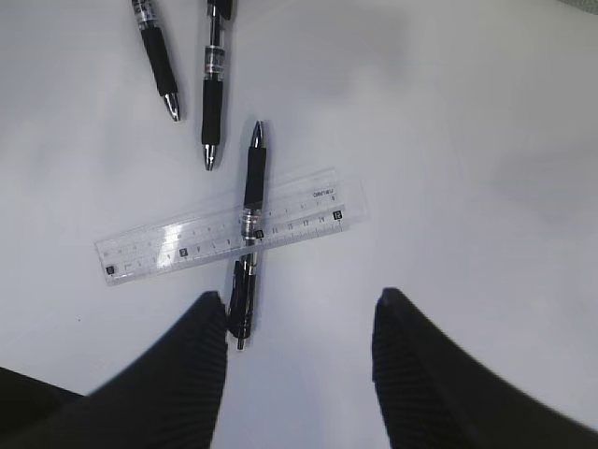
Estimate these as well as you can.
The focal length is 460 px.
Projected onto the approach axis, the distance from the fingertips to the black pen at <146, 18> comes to 189mm.
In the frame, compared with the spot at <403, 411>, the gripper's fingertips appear higher.
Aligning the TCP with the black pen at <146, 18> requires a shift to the left.
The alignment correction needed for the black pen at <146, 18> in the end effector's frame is 82mm to the left and 62mm up.
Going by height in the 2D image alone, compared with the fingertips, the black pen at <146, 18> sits higher.
